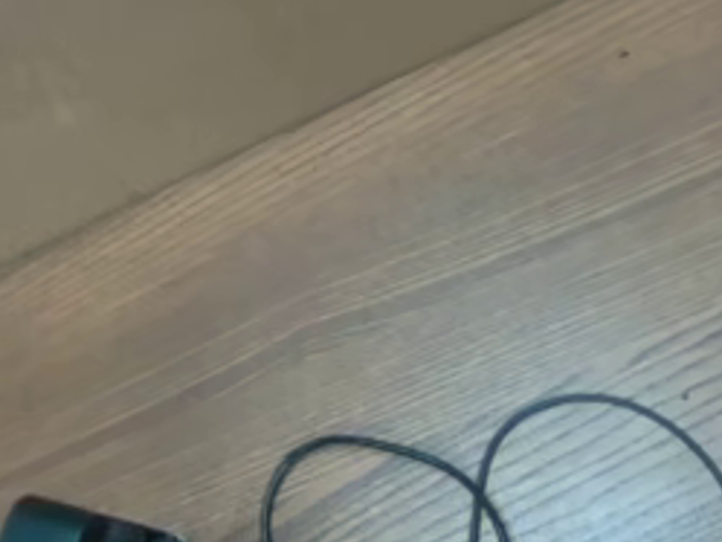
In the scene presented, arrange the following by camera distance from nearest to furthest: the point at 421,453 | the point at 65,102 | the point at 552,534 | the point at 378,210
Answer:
the point at 552,534, the point at 421,453, the point at 65,102, the point at 378,210

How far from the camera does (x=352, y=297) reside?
62.6 centimetres

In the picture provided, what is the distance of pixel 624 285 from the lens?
22.71 inches

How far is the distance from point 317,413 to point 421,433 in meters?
0.07

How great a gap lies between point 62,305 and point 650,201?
42.0 centimetres

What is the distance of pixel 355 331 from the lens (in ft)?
2.02

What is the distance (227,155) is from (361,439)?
244mm

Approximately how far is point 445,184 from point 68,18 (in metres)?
0.26

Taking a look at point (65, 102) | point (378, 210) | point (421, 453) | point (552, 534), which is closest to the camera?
point (552, 534)

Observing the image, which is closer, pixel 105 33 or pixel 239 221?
pixel 105 33

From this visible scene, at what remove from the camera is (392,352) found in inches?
23.72

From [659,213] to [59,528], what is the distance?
0.40 metres

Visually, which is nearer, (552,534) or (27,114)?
(552,534)

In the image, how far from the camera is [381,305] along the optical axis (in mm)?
618

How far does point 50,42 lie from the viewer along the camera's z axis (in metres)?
0.56

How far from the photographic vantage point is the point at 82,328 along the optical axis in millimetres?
677

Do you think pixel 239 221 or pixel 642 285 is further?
pixel 239 221

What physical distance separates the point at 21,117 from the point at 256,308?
0.645 ft

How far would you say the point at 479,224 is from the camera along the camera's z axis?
2.037 feet

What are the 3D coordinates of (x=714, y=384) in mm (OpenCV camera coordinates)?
(202, 65, 538)

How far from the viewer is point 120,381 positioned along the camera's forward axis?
2.135 feet

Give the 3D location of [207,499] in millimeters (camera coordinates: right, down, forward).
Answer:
(-98, 146, 598)

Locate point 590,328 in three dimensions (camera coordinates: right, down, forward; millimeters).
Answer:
(139, 35, 572)
